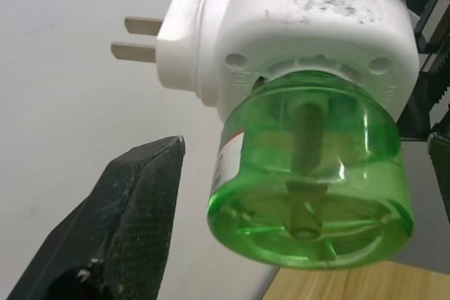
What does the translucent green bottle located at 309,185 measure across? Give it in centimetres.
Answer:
The translucent green bottle located at 309,185 is approximately 4.1 cm in width.
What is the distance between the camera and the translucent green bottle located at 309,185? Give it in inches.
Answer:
The estimated depth of the translucent green bottle located at 309,185 from the camera is 3.0 in.
